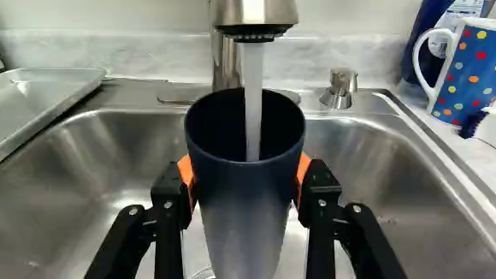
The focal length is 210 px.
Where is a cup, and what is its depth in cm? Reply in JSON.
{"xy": [473, 73], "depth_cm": 26.3}
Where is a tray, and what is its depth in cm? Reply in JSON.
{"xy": [6, 109], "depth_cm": 40.5}
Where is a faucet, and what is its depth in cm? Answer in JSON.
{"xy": [250, 0], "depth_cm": 10.7}
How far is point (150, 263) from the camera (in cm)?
33.9
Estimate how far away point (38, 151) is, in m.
0.29
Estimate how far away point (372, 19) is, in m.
0.39
